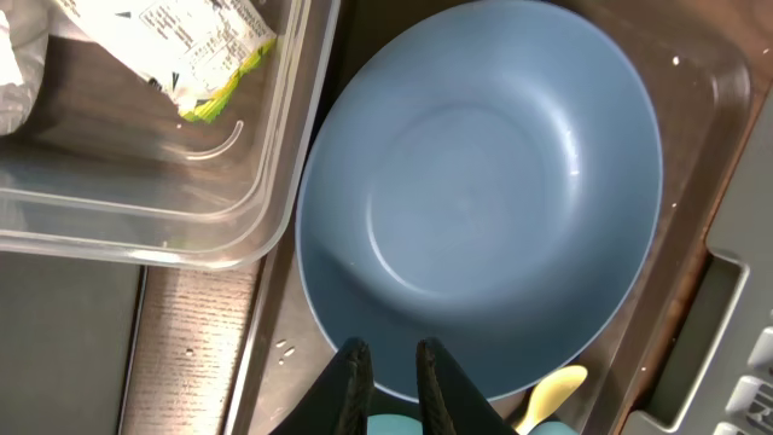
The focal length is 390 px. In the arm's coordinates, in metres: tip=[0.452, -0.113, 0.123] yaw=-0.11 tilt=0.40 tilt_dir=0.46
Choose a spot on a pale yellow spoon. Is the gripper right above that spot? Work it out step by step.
Pale yellow spoon: pixel (559, 384)
Going straight down, the gripper lands at: (318, 244)
Error right in the image ≈ 0.177 m
Error up in the image ≈ -0.130 m
Image right, in the arm's axes = (cos(yaw), sin(yaw)) = (cos(-0.11), sin(-0.11)) = (0.994, -0.110)
Image up, in the arm's axes = (-sin(yaw), cos(yaw)) = (0.110, 0.994)
Move = error right × image right + error up × image up = 0.177 × (0.994, -0.110) + (-0.130) × (0.110, 0.994) = (0.162, -0.149) m
New position = tip + move = (0.452, -0.113) + (0.162, -0.149) = (0.614, -0.262) m
Distance to move = √(0.162² + (-0.149)²) = 0.220 m
Lined up (within 0.02 m)? 0.220 ≥ 0.02, so no
